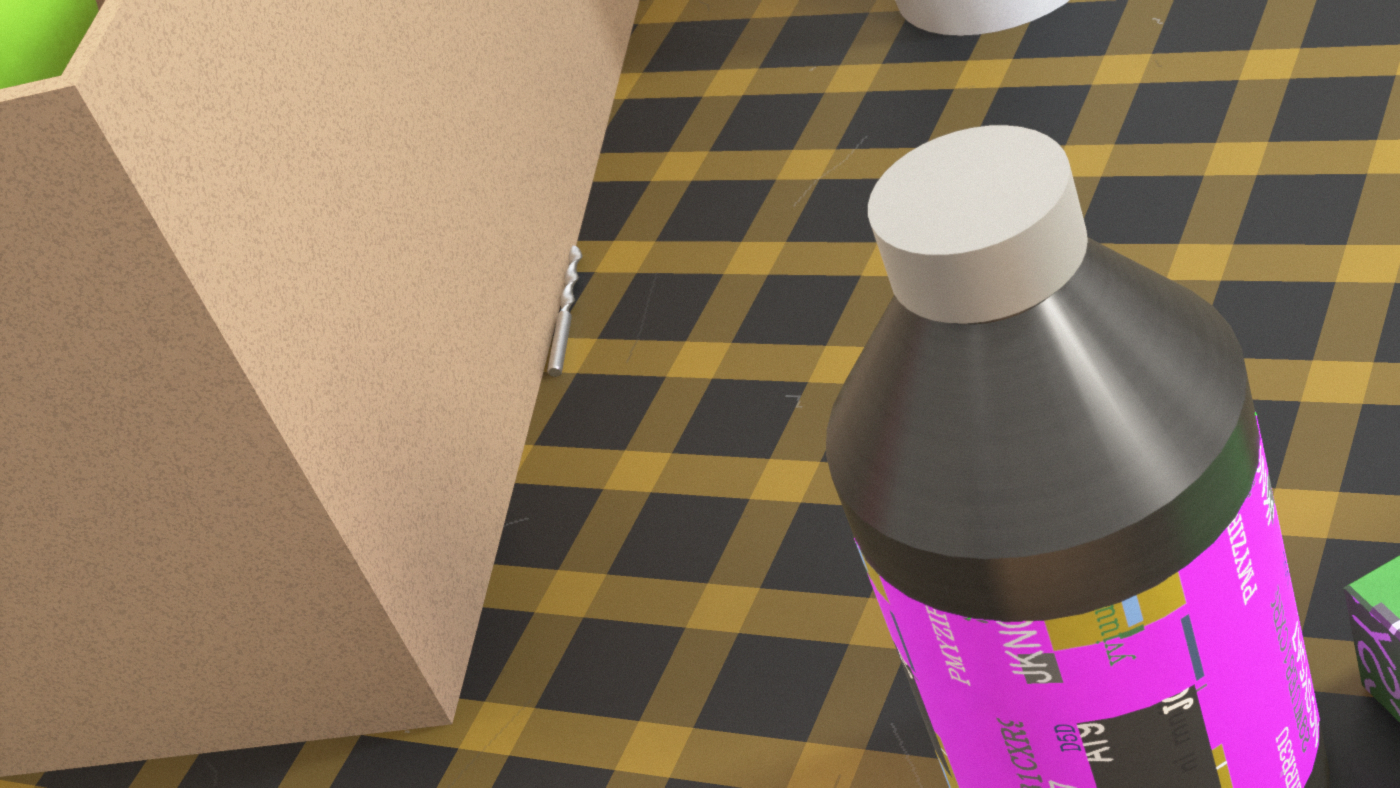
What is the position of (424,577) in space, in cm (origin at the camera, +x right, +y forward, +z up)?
(-5.9, 47.5, -3.9)

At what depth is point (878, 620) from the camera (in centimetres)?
46.0

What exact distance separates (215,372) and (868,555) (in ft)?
0.450

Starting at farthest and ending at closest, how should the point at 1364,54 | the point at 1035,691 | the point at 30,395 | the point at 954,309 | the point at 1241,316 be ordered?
the point at 1364,54 > the point at 1241,316 > the point at 30,395 > the point at 1035,691 > the point at 954,309

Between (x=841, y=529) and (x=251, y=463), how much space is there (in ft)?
0.431

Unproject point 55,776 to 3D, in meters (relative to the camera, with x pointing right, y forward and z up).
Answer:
(-0.147, 0.504, -0.087)

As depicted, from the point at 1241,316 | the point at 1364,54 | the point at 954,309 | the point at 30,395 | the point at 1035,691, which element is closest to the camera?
the point at 954,309

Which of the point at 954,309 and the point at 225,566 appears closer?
the point at 954,309

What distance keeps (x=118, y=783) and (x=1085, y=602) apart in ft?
0.846

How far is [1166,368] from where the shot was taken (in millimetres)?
327

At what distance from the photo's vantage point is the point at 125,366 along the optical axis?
0.416m

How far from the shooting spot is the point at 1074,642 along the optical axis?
335 mm

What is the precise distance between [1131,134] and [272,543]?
24.5cm

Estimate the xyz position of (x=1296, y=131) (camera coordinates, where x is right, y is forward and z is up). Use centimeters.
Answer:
(14.5, 53.8, 6.4)

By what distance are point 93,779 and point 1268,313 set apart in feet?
0.934

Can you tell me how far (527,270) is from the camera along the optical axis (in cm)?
56.1

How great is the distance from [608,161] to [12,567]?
0.745ft

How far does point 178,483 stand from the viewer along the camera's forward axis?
0.436 meters

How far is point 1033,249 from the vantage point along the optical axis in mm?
312

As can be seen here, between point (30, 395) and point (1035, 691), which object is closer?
point (1035, 691)

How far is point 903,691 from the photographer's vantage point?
44.4 centimetres

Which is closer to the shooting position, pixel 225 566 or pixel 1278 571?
pixel 1278 571

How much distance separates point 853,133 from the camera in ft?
1.959
